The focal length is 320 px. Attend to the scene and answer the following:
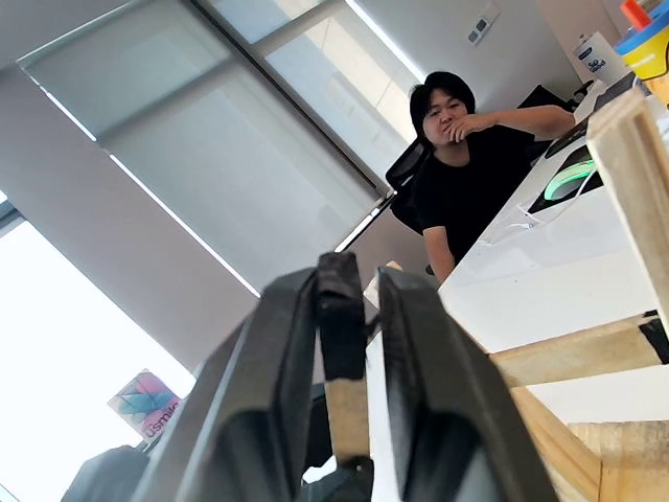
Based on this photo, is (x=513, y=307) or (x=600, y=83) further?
(x=600, y=83)

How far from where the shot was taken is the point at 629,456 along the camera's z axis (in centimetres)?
21.1

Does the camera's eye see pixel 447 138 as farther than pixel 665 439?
Yes

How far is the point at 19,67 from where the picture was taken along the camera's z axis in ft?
5.159

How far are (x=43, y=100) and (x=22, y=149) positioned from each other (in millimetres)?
287

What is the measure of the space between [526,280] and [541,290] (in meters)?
0.055

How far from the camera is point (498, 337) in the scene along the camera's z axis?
0.465 m

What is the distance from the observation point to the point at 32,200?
1463 mm

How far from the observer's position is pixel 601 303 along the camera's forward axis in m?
0.369

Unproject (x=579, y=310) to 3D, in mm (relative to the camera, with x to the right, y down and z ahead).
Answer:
(294, 53, 387)

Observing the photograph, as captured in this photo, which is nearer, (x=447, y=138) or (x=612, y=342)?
(x=612, y=342)

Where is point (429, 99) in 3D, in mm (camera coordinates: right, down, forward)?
(312, -574, 1096)

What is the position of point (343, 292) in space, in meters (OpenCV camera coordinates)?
(0.001, 0.007, 0.089)

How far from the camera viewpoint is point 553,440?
216 millimetres

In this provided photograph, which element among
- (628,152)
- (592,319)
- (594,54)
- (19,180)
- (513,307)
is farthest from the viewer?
(19,180)

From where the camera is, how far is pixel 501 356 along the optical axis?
0.212 metres

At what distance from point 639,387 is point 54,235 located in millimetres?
1998

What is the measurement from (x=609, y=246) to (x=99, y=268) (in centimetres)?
185.2

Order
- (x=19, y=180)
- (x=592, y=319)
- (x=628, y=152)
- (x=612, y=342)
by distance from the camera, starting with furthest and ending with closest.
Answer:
(x=19, y=180), (x=592, y=319), (x=612, y=342), (x=628, y=152)

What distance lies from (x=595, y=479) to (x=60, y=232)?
6.466ft

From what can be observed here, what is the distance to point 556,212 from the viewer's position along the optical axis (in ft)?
2.085

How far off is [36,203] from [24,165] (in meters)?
0.196

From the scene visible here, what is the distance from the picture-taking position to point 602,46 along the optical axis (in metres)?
0.971
